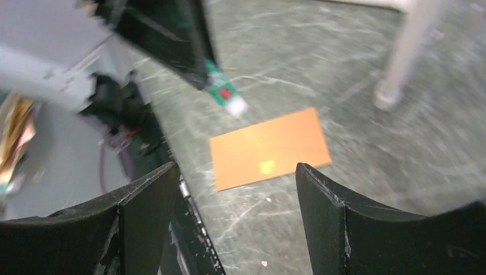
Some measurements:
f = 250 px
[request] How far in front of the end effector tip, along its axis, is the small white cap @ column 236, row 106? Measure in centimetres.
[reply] 7.3 cm.
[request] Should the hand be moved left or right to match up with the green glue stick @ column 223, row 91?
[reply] Left.
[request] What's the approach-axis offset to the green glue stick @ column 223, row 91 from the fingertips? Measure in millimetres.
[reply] 79 mm.
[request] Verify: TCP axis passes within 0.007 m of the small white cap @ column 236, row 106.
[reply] No.
